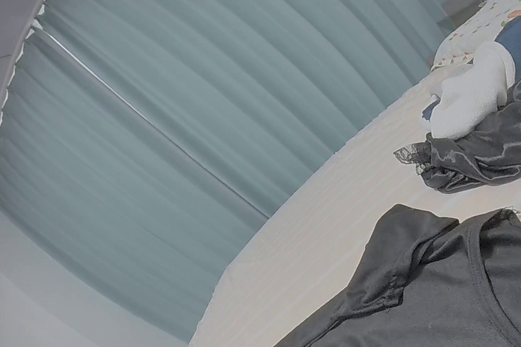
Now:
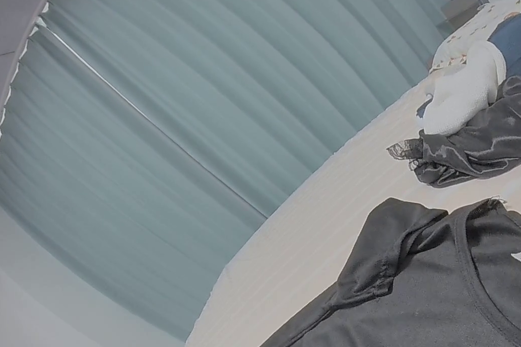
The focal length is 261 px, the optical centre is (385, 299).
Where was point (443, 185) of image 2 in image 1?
[452, 190]
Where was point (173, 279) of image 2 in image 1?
[175, 280]
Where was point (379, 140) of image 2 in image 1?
[382, 140]
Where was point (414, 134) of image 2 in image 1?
[421, 137]
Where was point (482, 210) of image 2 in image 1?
[495, 220]
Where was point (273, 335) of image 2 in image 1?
[279, 343]
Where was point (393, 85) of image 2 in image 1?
[394, 83]
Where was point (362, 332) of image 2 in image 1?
[373, 344]
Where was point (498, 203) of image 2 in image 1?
[511, 214]
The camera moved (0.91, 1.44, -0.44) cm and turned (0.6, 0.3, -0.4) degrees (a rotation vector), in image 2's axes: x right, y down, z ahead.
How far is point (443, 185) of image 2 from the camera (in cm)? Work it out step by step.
Same point in image 1: (452, 190)
Lens distortion: too large to triangulate
Depth ≈ 33.2 cm
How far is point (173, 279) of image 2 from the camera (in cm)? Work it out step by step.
Same point in image 1: (175, 280)
Lens distortion: too large to triangulate
Depth ≈ 173.2 cm
